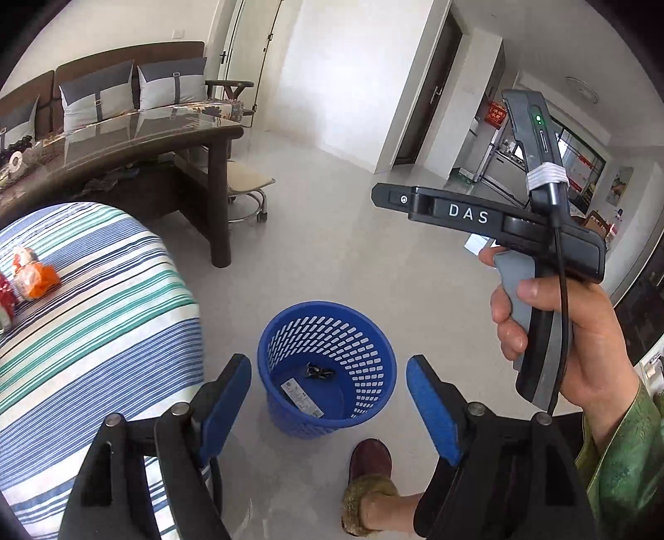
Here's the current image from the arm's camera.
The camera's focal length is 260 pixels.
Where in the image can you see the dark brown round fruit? No dark brown round fruit in this image.
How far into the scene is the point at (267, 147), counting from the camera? 194 cm.
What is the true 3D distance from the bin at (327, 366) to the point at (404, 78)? 208 cm.
